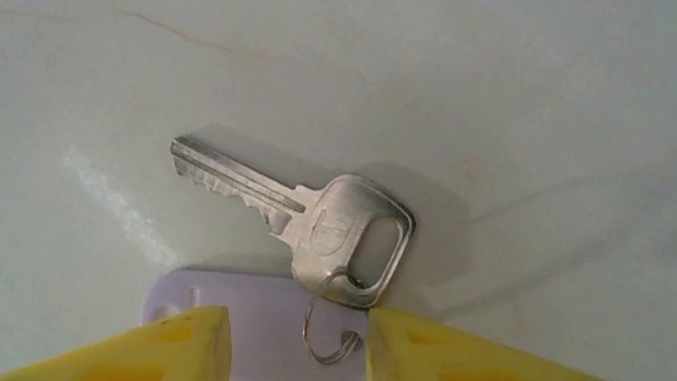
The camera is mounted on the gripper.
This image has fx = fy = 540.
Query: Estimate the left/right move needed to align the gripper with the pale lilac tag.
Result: left 8 millimeters
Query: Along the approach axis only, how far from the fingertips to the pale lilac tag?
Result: ~13 millimeters
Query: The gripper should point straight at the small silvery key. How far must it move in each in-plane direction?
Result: left 1 millimeter; up 10 millimeters
